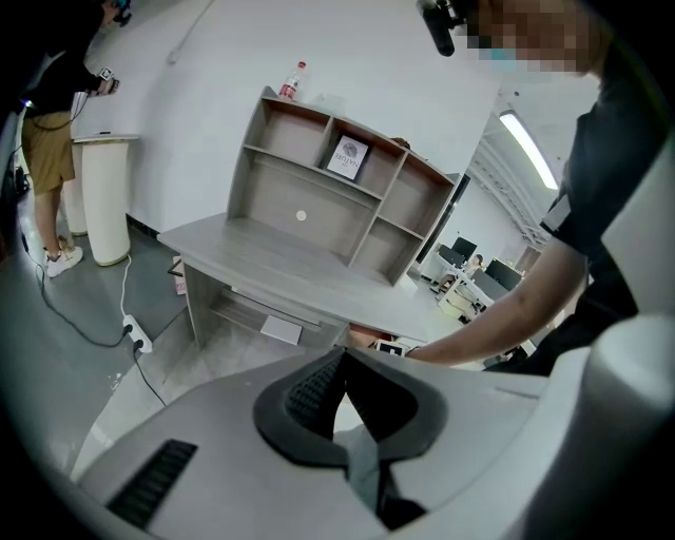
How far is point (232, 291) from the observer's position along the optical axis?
0.805 metres

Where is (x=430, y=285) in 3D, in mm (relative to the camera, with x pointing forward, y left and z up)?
(3535, -2207, -402)

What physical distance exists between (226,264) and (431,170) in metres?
0.829

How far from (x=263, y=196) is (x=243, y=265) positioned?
1.464 ft

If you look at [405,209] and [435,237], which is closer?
[405,209]

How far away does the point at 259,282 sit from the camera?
1.385ft

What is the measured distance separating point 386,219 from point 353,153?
1.072 ft

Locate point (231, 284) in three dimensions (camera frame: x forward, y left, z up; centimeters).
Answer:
(44.2, 33.8, -4.9)

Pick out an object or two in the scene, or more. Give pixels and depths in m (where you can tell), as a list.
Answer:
- desk [274,265]: 0.520 m
- white pedestal [105,196]
- bottle [292,82]

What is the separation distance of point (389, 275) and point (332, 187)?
539mm

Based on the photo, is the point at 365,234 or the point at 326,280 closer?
the point at 326,280

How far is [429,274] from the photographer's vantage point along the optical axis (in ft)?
11.863

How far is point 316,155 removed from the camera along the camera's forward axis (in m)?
0.526

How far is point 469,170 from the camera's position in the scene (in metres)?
2.423

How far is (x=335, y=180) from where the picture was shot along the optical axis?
667mm

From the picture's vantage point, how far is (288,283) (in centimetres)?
47.2

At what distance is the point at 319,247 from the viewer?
799mm

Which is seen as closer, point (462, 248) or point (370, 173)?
point (370, 173)
